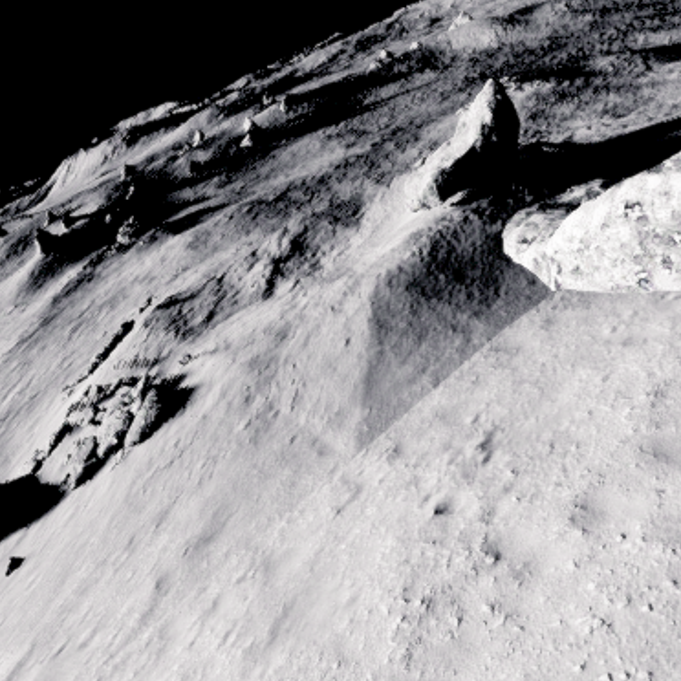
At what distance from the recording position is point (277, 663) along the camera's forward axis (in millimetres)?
7465

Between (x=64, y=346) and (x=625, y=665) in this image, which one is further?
(x=64, y=346)

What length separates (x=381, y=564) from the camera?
26.8 feet

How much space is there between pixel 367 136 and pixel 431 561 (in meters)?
68.8

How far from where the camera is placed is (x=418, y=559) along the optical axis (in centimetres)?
788

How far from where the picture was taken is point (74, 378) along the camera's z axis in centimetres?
3317

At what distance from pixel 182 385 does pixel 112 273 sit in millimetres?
42696

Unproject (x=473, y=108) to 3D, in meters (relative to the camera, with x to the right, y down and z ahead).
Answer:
(3.99, -7.25, 18.92)

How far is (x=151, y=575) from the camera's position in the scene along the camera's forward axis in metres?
11.4

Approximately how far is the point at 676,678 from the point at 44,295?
2663 inches

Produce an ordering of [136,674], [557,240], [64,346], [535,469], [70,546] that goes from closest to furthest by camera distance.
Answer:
[535,469]
[136,674]
[557,240]
[70,546]
[64,346]

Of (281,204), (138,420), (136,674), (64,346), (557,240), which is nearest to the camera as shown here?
(136,674)

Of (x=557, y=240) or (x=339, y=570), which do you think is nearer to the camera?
(x=339, y=570)

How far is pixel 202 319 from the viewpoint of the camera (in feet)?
83.7

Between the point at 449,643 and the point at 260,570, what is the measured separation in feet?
14.2

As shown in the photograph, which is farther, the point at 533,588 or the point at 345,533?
the point at 345,533

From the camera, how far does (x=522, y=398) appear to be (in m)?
10.2

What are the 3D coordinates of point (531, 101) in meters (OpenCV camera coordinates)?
(14.67, -18.91, 48.48)

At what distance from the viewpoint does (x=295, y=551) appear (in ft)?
31.9

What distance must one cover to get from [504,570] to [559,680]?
159cm

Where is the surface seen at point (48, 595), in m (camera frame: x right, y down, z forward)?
(-7.16, 6.24, 13.54)

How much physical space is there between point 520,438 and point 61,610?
34.3ft

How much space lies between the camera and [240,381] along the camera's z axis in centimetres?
1685
